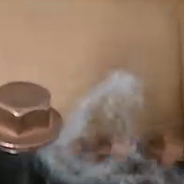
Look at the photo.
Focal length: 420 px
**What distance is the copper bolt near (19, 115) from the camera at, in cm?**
9.8 cm

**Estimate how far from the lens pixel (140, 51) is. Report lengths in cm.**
20.0 cm

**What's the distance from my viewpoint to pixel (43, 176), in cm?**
10.8 cm

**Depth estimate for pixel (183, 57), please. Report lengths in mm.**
203 mm

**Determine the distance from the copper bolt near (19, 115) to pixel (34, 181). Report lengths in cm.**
2.0 cm

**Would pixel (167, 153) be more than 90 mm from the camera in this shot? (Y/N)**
Y

